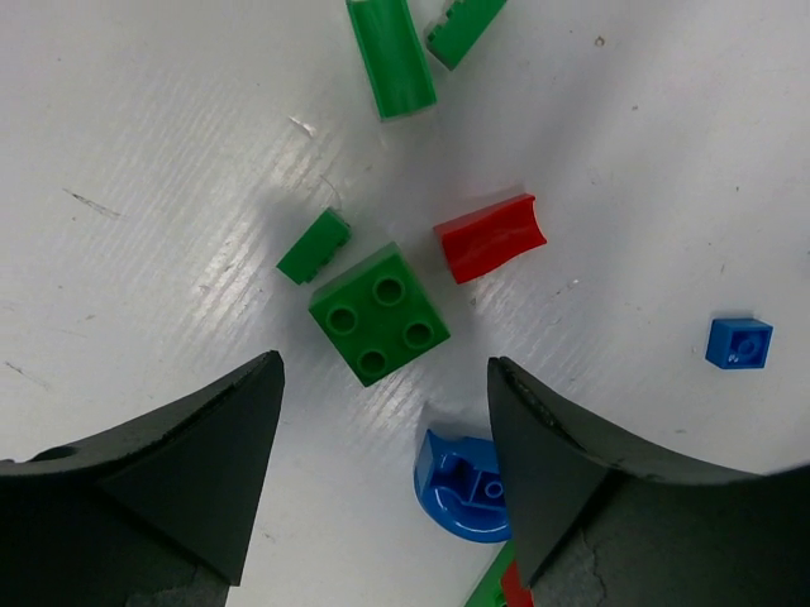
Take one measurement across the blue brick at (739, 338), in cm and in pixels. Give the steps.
Physical size ~ 1.8 cm
Opposite edges: (739, 318), (739, 368)
Size in pixels = 368 - 318 = 50 px
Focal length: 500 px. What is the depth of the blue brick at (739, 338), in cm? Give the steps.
Depth = focal length * physical size / size in pixels = 500 * 1.8 / 50 = 18.0 cm
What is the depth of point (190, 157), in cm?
14.9
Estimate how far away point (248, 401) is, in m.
0.118
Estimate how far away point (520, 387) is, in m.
0.115
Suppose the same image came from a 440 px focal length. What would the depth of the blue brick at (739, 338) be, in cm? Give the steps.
Depth = focal length * physical size / size in pixels = 440 * 1.8 / 50 = 15.8 cm
